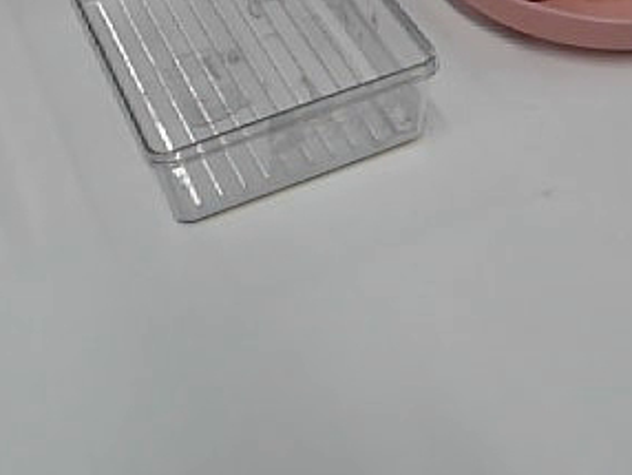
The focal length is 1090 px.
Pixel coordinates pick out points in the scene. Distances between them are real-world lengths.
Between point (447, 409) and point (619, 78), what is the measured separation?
0.20m

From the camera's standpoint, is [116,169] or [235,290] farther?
[116,169]

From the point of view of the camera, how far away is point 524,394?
0.41m

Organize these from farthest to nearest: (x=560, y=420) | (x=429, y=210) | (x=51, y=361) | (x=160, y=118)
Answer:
1. (x=160, y=118)
2. (x=429, y=210)
3. (x=51, y=361)
4. (x=560, y=420)

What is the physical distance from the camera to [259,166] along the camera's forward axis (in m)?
0.47

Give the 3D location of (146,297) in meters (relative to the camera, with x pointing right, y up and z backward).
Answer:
(-0.070, -0.025, -0.458)

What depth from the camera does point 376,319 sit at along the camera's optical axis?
1.449 feet

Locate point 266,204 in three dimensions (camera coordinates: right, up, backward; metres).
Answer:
(-0.022, 0.015, -0.485)

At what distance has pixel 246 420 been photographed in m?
0.42

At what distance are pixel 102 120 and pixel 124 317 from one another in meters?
0.12

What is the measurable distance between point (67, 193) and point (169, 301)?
8.2 cm

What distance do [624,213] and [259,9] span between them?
222 mm

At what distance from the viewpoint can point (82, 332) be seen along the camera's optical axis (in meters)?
0.45

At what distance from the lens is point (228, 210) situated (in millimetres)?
485

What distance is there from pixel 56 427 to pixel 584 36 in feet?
0.98

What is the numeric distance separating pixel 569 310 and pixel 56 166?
0.24 meters

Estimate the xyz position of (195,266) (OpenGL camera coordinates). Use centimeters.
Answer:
(-5.1, -1.2, -46.7)

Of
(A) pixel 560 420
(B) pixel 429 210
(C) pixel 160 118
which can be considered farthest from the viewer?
(C) pixel 160 118

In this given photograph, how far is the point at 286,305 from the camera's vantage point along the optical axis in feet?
1.48

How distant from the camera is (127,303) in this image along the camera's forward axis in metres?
0.46

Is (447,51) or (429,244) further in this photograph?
(447,51)

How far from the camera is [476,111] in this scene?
0.51m

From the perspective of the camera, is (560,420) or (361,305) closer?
(560,420)
